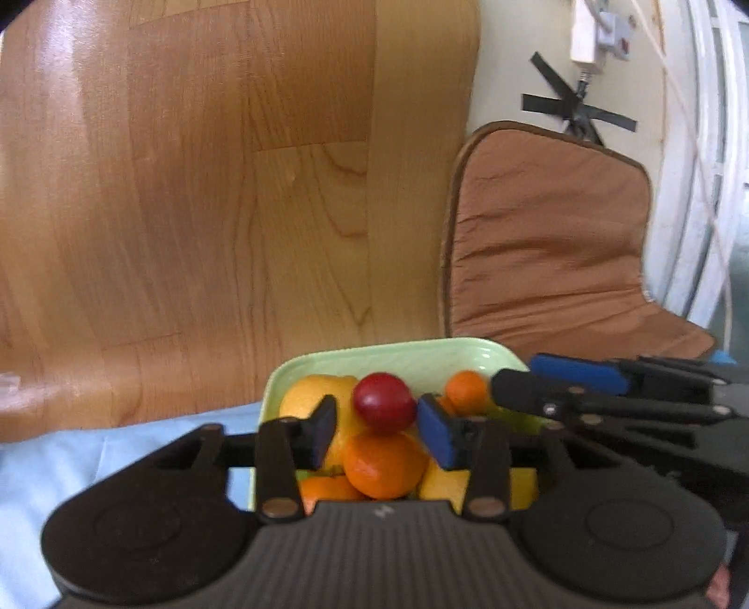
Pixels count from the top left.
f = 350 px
In this picture, how far from the camera is the red tomato in centimeters? Number only. Answer: 15
As seen in the photo, which lies farther from the camera: the orange or the wooden board? Answer: wooden board
Does the red tomato fit in 1 cm of space side to side? Return a boolean. Answer: false
For this image, determine the depth of the pale green bowl. (in centimeters) Number only. Answer: 25
The orange seen at (384,464) is how far from the wooden board seen at (210,211) in centimeters? Number only. Answer: 21
